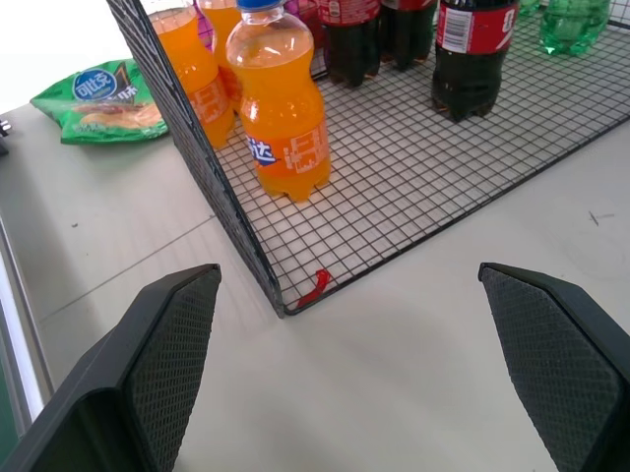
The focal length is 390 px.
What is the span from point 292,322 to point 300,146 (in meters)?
0.12

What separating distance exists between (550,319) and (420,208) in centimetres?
22.8

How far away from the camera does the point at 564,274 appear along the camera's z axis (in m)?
0.24

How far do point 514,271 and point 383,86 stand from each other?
37.4 centimetres

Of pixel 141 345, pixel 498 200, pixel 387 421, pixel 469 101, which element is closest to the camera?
pixel 141 345

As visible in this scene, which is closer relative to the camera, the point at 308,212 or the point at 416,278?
the point at 416,278

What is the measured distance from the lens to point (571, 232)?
0.26 meters

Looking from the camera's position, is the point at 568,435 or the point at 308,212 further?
the point at 308,212

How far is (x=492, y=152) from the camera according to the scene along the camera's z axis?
32.6cm

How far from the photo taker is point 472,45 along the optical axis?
300mm

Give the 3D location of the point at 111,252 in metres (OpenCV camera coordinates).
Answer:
(-0.166, 0.011, 0.315)

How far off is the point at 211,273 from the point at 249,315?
0.16 m

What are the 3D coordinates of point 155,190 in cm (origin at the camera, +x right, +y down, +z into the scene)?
(-14.9, -4.6, 35.9)

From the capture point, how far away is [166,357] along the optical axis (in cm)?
7.1

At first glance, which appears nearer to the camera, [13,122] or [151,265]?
[151,265]

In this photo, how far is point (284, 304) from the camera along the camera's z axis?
256 mm

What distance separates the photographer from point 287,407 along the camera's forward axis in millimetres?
212

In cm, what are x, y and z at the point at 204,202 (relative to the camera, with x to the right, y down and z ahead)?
(-9.6, -3.3, 33.7)

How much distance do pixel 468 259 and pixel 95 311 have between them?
0.27 m

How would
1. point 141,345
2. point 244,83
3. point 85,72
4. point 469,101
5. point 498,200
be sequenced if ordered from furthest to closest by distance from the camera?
point 85,72, point 469,101, point 498,200, point 244,83, point 141,345

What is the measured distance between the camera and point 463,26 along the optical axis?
0.29m

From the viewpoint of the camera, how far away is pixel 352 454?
0.628ft

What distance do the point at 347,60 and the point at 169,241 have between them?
0.25m
